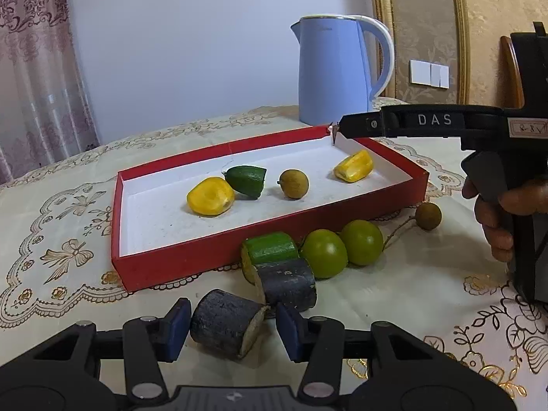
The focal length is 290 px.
What's the grasp width for the yellow fruit at (213, 196) in cm? Answer in JSON.
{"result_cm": 4.3}
What's the distance to the red box from the camera position in cm? Answer in JSON.
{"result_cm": 20.9}
What's the straight distance from the red box at (156, 266) over to the yellow fruit at (213, 196) in cm? Answer in JSON.
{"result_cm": 10.1}
What's the depth of the yellow fruit at (213, 196) in this frame in cm? Answer in JSON.
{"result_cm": 28.1}
